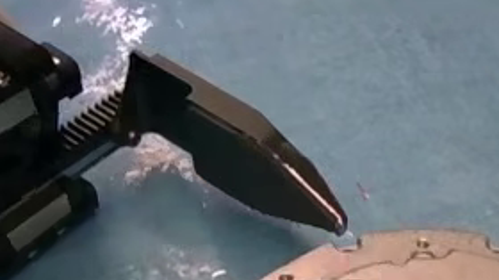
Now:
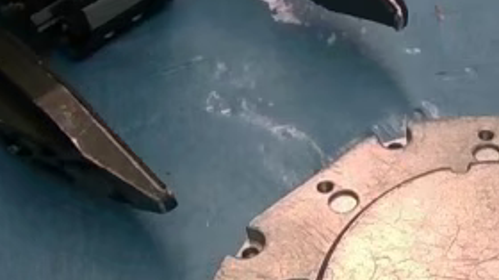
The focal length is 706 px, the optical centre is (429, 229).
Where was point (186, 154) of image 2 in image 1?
out of view
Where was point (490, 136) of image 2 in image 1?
moved
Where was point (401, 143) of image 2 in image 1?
moved
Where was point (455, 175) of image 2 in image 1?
moved
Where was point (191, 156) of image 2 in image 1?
out of view
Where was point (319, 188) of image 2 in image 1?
moved
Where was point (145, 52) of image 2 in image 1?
[70, 268]
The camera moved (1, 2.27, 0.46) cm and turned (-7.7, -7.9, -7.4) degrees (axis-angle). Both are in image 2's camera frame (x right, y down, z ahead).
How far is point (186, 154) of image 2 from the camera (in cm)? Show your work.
In image 1: out of view, so can't triangulate
Depth ≈ 17.2 cm
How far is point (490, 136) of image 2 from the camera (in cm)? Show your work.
In image 1: it moved, so can't triangulate
Depth ≈ 13.1 cm
